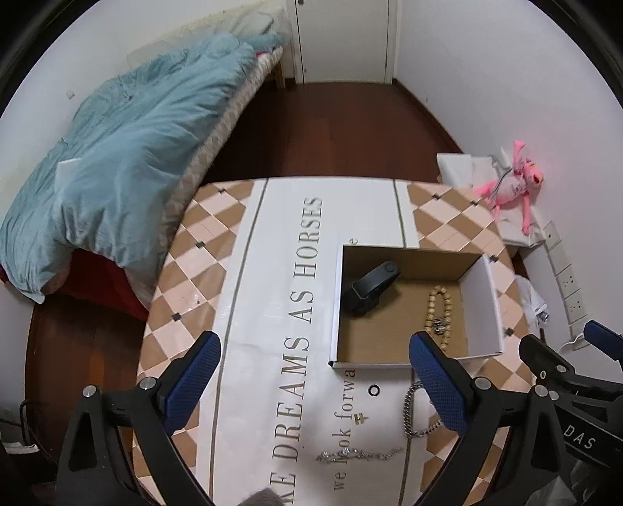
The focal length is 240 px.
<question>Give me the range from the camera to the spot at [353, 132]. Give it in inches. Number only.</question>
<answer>49.5</answer>
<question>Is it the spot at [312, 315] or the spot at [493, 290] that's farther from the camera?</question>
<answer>spot at [312, 315]</answer>
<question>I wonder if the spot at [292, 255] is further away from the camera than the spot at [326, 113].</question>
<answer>No.</answer>
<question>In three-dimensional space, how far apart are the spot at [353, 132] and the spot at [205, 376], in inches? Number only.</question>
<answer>57.7</answer>
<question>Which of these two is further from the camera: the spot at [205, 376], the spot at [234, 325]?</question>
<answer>spot at [234, 325]</answer>
